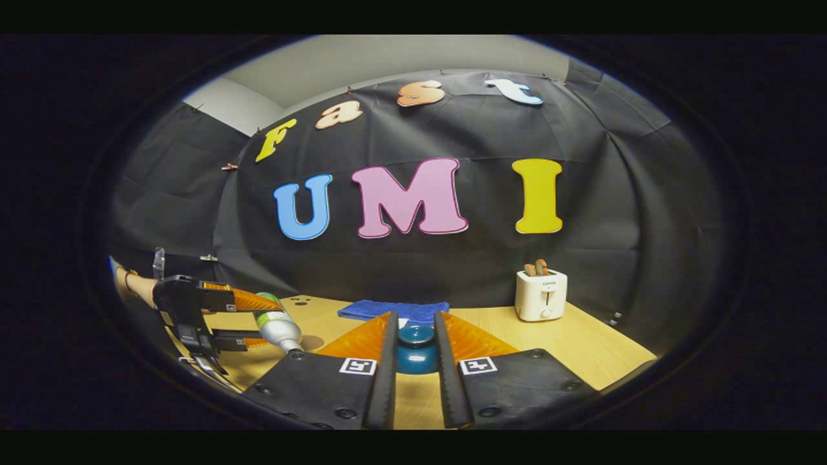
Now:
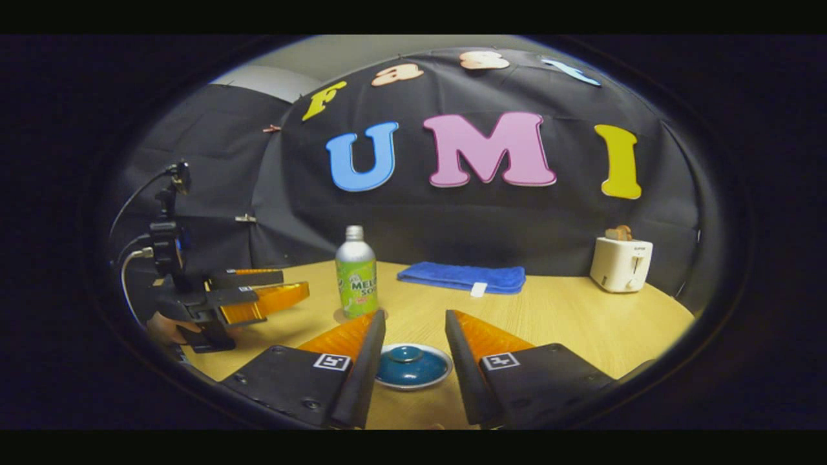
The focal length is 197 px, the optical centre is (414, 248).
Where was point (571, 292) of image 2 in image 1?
[490, 322]
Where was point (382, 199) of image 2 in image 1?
[321, 247]
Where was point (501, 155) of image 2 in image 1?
[416, 207]
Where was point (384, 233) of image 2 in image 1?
[325, 276]
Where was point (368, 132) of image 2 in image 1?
[307, 183]
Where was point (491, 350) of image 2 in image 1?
on the gripper
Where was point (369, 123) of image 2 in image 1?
[308, 174]
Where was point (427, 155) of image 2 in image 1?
[355, 208]
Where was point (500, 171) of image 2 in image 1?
[416, 222]
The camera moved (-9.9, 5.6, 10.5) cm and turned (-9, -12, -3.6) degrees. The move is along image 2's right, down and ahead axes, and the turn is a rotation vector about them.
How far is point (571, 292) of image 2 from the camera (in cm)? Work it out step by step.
Match in image 1: (490, 322)
Lens distortion: too large to triangulate
Depth by eye: about 35.3 cm
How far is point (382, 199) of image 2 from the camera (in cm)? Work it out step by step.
Match in image 1: (321, 247)
Lens distortion: too large to triangulate
Depth by eye: about 66.7 cm
